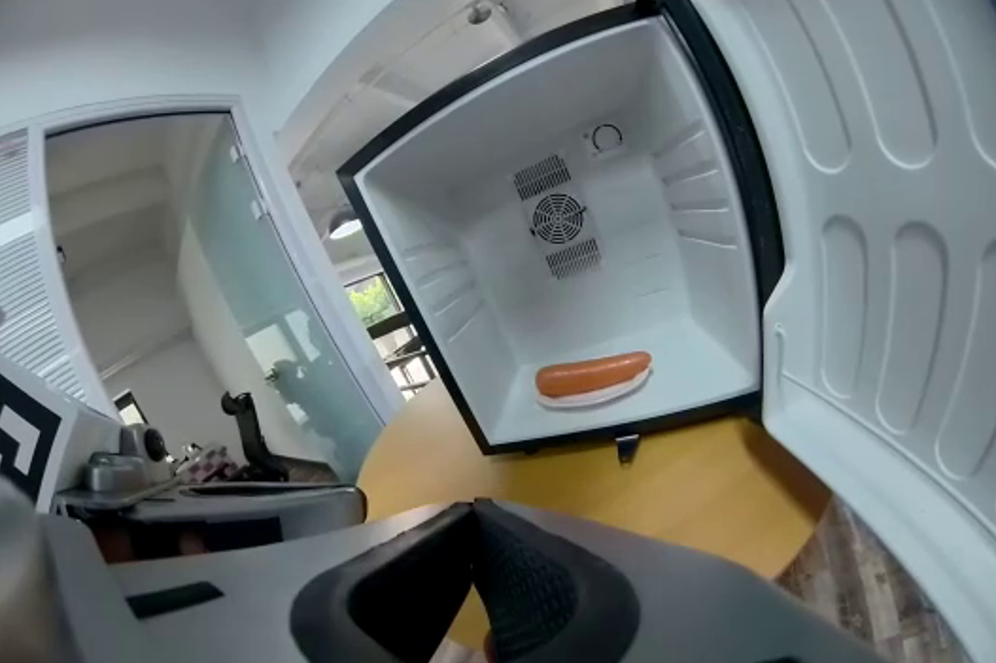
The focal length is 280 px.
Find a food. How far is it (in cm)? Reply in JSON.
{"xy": [566, 380], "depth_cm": 41.0}
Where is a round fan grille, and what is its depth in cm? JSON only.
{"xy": [558, 218], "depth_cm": 43.7}
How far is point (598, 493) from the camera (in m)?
0.32
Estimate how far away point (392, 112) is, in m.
2.84
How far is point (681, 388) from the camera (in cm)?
32.7
